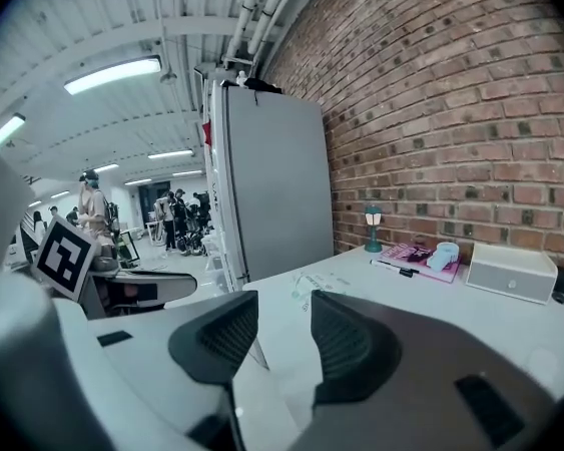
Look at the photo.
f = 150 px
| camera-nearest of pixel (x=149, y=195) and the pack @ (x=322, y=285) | the pack @ (x=322, y=285) |
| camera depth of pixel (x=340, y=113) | 65.7 centimetres |
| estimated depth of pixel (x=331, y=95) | 66.5 centimetres |
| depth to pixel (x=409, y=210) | 47.7 centimetres |
